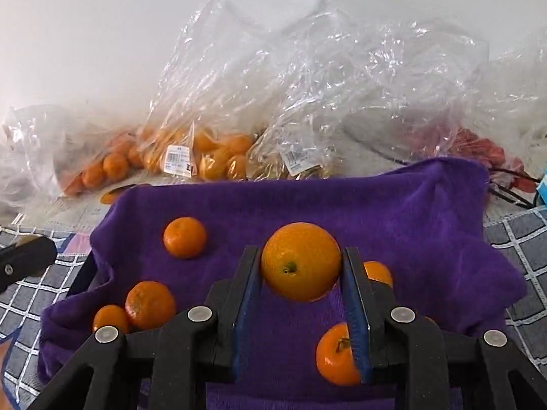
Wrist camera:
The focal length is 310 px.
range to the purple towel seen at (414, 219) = 26.5 cm
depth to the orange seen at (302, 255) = 10.6 cm
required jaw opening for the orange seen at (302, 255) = 2.9 cm
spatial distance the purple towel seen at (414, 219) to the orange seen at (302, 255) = 18.9 cm
